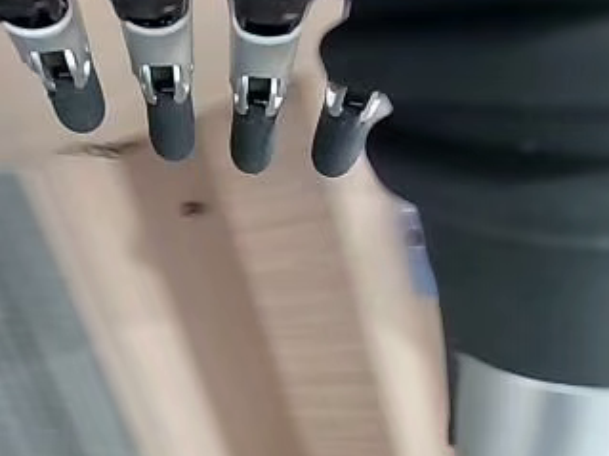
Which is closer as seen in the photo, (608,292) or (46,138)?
(608,292)

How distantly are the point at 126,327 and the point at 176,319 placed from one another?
4.19 inches

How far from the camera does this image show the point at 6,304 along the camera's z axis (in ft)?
2.33

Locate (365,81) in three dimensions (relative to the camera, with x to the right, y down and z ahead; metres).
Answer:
(0.006, -0.015, 0.068)

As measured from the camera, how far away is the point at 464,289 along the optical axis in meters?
0.07

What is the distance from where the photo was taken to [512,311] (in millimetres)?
67

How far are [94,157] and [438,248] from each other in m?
0.79

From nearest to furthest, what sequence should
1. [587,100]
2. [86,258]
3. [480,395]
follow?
[587,100]
[480,395]
[86,258]

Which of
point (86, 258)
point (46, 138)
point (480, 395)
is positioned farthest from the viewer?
point (86, 258)

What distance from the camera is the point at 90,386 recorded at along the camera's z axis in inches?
31.67

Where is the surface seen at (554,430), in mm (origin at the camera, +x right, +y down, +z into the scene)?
(29, 24, 72)

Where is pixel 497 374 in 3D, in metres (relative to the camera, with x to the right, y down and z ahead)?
(0.022, 0.017, 0.073)

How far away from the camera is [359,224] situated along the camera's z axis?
0.62 meters

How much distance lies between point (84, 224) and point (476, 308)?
2.500ft

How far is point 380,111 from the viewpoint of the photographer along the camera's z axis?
0.15 metres

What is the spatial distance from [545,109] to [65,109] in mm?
138

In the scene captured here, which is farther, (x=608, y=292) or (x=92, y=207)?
(x=92, y=207)

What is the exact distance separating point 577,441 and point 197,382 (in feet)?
2.93

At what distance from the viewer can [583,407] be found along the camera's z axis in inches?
2.73

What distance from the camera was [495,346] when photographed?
0.233ft

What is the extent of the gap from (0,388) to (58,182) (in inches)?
10.71

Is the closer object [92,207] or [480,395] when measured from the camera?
[480,395]

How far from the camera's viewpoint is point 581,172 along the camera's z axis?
0.06m
